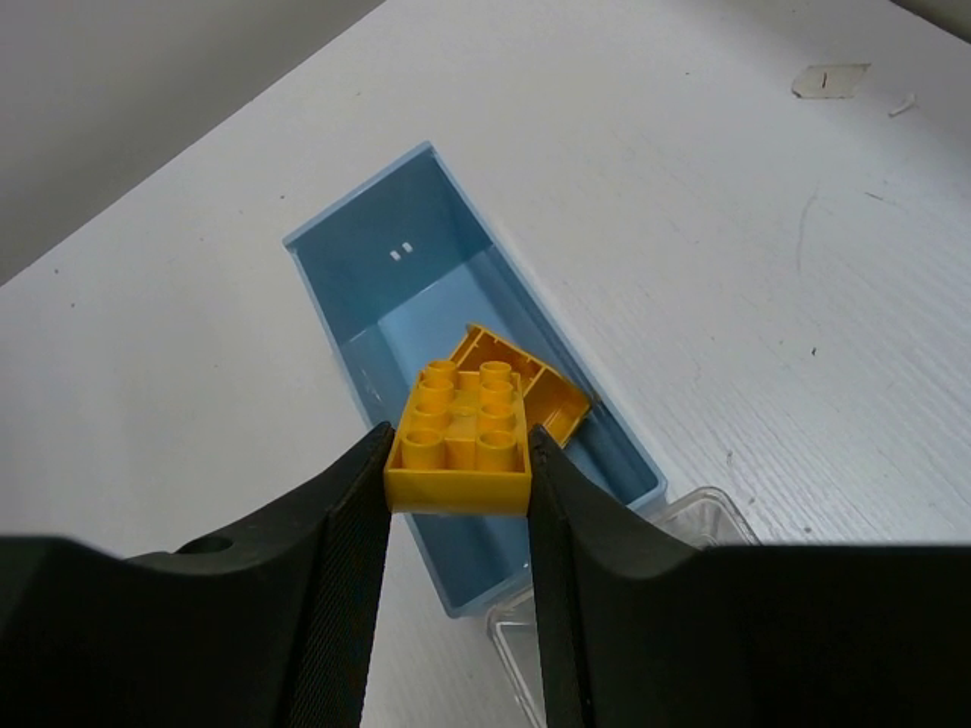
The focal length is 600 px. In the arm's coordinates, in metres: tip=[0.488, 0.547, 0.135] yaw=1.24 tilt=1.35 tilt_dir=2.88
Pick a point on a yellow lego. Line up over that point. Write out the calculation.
Yellow lego: pixel (458, 431)
Where the gripper would land: (460, 438)
Error right in the picture ≈ 0.004 m
Error up in the picture ≈ -0.002 m
Picture right, in the arm's axes = (cos(yaw), sin(yaw)) = (cos(1.24), sin(1.24)) = (0.325, 0.946)
Picture up, in the arm's axes = (-sin(yaw), cos(yaw)) = (-0.946, 0.325)
Move = error right · picture right + error up · picture up = 0.004 · (0.325, 0.946) + (-0.002) · (-0.946, 0.325) = (0.003, 0.003) m
New position = tip + move = (0.488, 0.547) + (0.003, 0.003) = (0.491, 0.550) m
Distance to move = √(0.003² + 0.003²) = 0.004 m
Lined up before moving (within 0.02 m)? 0.004 < 0.02, so yes
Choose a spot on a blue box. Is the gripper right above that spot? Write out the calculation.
Blue box: pixel (364, 251)
Where the gripper would land: (460, 438)
Error right in the picture ≈ -0.069 m
Error up in the picture ≈ 0.116 m
Picture right, in the arm's axes = (cos(yaw), sin(yaw)) = (cos(1.24), sin(1.24)) = (0.325, 0.946)
Picture up, in the arm's axes = (-sin(yaw), cos(yaw)) = (-0.946, 0.325)
Move = error right · picture right + error up · picture up = -0.069 · (0.325, 0.946) + 0.116 · (-0.946, 0.325) = (-0.132, -0.028) m
New position = tip + move = (0.488, 0.547) + (-0.132, -0.028) = (0.356, 0.519) m
Distance to move = √((-0.132)² + (-0.028)²) = 0.135 m
Lined up (within 0.02 m)? 0.135 ≥ 0.02, so no
